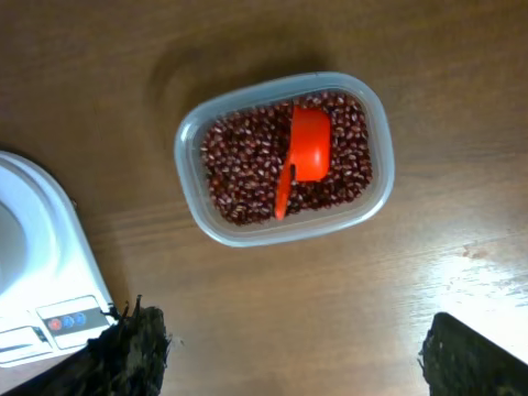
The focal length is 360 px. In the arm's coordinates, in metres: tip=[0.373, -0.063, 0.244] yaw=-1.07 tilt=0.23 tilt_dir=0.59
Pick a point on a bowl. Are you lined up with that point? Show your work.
Bowl: at (311, 223)
Going straight down, the gripper lands at: (307, 190)
Gap right in the image ≈ 0.004 m
Gap up in the image ≈ -0.023 m
Image right, in the arm's axes = (cos(yaw), sin(yaw)) = (cos(-1.07), sin(-1.07)) = (0.480, -0.877)
Image up, in the arm's axes = (-sin(yaw), cos(yaw)) = (0.877, 0.480)
Move = gap right × image right + gap up × image up = 0.004 × (0.480, -0.877) + (-0.023) × (0.877, 0.480) = (-0.018, -0.015) m
Target = tip + move = (0.373, -0.063) + (-0.018, -0.015) = (0.355, -0.078) m
Length of the move = √((-0.018)² + (-0.015)²) = 0.023 m
Lined up (within 0.02 m)? 0.023 ≥ 0.02, so no
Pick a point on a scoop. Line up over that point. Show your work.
Scoop: at (309, 146)
Going straight down, the gripper lands at: (307, 190)
Gap right in the image ≈ 0.002 m
Gap up in the image ≈ 0.038 m
Image right, in the arm's axes = (cos(yaw), sin(yaw)) = (cos(-1.07), sin(-1.07)) = (0.480, -0.877)
Image up, in the arm's axes = (-sin(yaw), cos(yaw)) = (0.877, 0.480)
Move = gap right × image right + gap up × image up = 0.002 × (0.480, -0.877) + 0.038 × (0.877, 0.480) = (0.034, 0.016) m
Target = tip + move = (0.373, -0.063) + (0.034, 0.016) = (0.407, -0.047) m
Length of the move = √(0.034² + 0.016²) = 0.038 m
Lined up to begin with (within 0.02 m)? 0.038 ≥ 0.02, so no
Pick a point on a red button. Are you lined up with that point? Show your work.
Red button: at (55, 323)
Going straight down, the gripper lands at: (307, 190)
Gap right in the image ≈ -0.259 m
Gap up in the image ≈ -0.149 m
Image right, in the arm's axes = (cos(yaw), sin(yaw)) = (cos(-1.07), sin(-1.07)) = (0.480, -0.877)
Image up, in the arm's axes = (-sin(yaw), cos(yaw)) = (0.877, 0.480)
Move = gap right × image right + gap up × image up = -0.259 × (0.480, -0.877) + (-0.149) × (0.877, 0.480) = (-0.255, 0.156) m
Target = tip + move = (0.373, -0.063) + (-0.255, 0.156) = (0.118, 0.093) m
Length of the move = √((-0.255)² + 0.156²) = 0.299 m
Lined up (within 0.02 m)? 0.299 ≥ 0.02, so no
